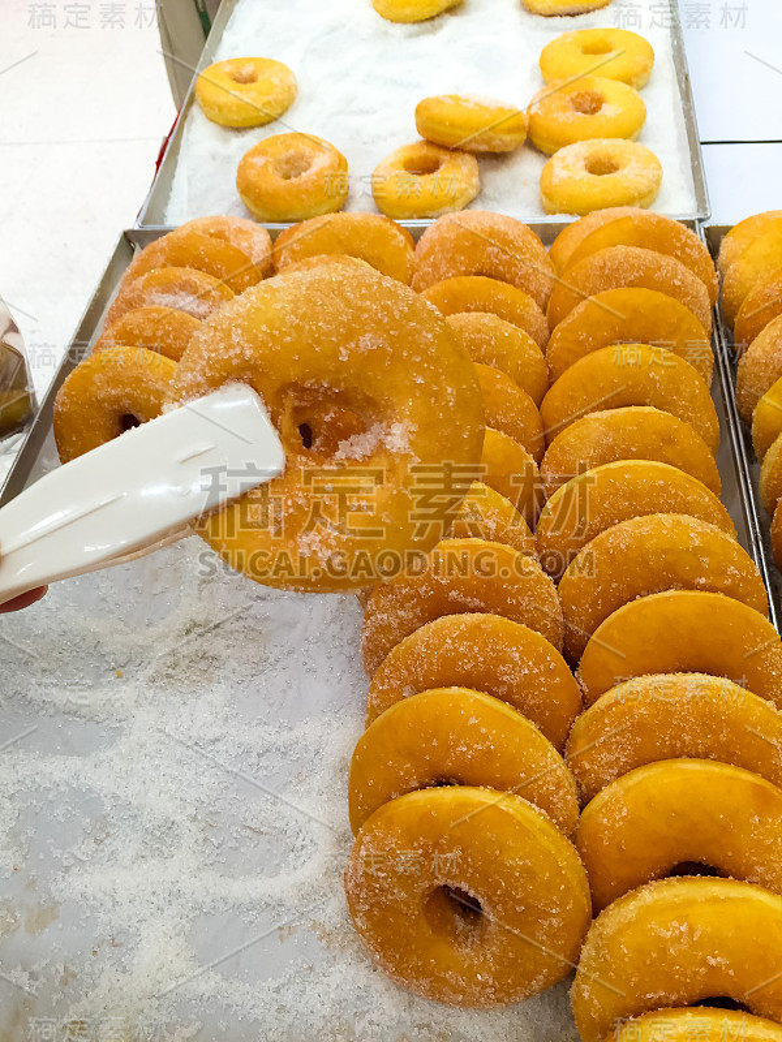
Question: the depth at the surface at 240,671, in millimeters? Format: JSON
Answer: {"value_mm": 561}

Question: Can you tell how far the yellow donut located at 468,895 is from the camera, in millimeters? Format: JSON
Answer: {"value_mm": 456}

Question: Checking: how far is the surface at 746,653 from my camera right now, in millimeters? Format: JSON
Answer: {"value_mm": 457}

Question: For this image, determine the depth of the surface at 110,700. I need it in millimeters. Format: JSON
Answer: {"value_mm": 556}

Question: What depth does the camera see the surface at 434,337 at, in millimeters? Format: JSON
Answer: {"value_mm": 401}

